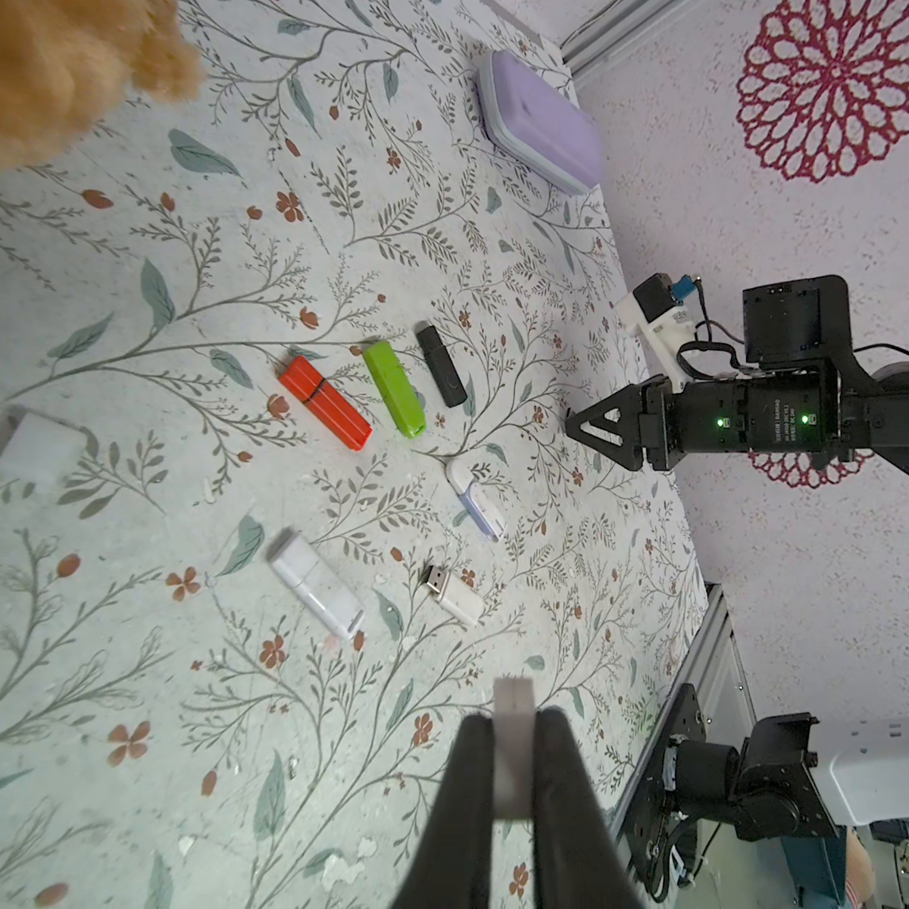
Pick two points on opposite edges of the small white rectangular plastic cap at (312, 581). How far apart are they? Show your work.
Real size ≈ 5.5 cm
Endpoints: (281, 547), (357, 630)
Apparent size = √((357 − 281)² + (630 − 547)²) = 113 px
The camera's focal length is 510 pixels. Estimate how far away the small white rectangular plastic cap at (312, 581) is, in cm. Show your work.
Depth = focal length × real size ÷ apparent size = 510 × 5.5 ÷ 113 = 24.8 cm
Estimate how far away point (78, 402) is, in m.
0.191
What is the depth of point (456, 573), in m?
0.325
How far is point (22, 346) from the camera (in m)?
0.181
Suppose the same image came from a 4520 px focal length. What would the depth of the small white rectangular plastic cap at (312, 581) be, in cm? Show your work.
Depth = focal length × real size ÷ apparent size = 4520 × 5.5 ÷ 113 = 220.0 cm
